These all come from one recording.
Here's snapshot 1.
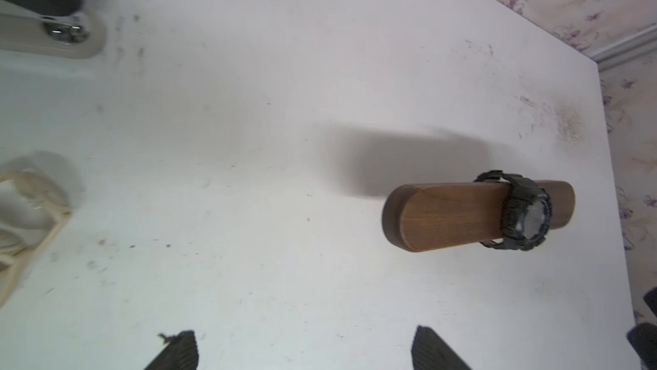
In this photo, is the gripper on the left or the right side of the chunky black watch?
left
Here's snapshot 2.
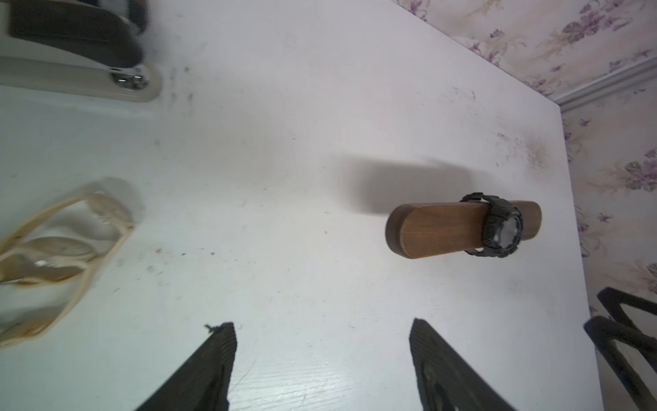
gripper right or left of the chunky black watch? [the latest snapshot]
left
